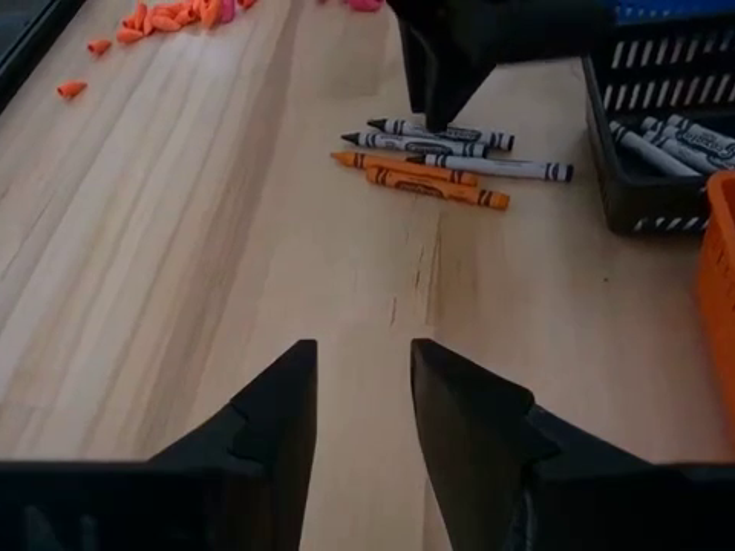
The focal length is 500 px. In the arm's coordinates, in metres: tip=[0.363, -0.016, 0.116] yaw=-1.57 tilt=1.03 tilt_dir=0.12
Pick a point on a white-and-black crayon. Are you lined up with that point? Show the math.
White-and-black crayon: at (499, 167)
Spot straight below the gripper: (410, 504)
Error right in the image ≈ 0.069 m
Error up in the image ≈ 0.171 m
Image right, in the arm's axes = (cos(yaw), sin(yaw)) = (cos(-1.57), sin(-1.57)) = (0.001, -1.000)
Image up, in the arm's axes = (-sin(yaw), cos(yaw)) = (1.000, 0.001)
Move = error right × image right + error up × image up = 0.069 × (0.001, -1.000) + 0.171 × (1.000, 0.001) = (0.171, -0.069) m
New position = tip + move = (0.363, -0.016) + (0.171, -0.069) = (0.534, -0.085) m
Distance to move = √(0.171² + (-0.069)²) = 0.184 m
Lined up (within 0.02 m)? 0.184 ≥ 0.02, so no
